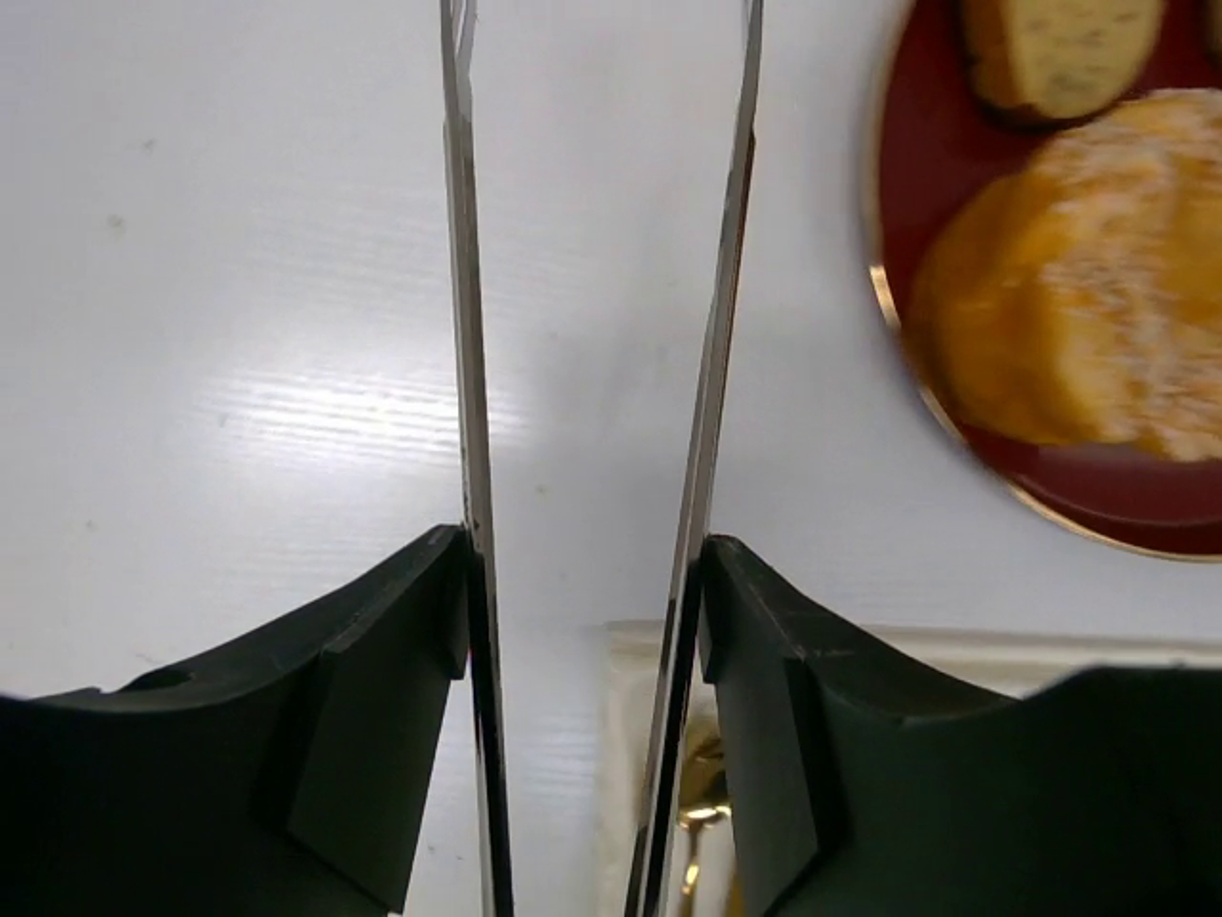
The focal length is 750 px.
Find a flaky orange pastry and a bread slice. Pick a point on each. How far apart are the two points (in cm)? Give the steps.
Flaky orange pastry: at (1089, 287), depth ≈ 22.8 cm
Bread slice: at (1060, 48), depth ≈ 27.4 cm
Offset in the image plane ≈ 10.1 cm
Depth offset = 27.4 − 22.8 = 4.6 cm
Straight-line distance = √(offset in the image plane² + depth offset²) = √(10.1² + 4.6²) = 11.1 cm
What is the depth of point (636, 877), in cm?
30.2
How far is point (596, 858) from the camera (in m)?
0.309
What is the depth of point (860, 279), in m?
0.306
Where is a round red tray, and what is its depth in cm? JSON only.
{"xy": [936, 172], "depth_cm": 29.6}
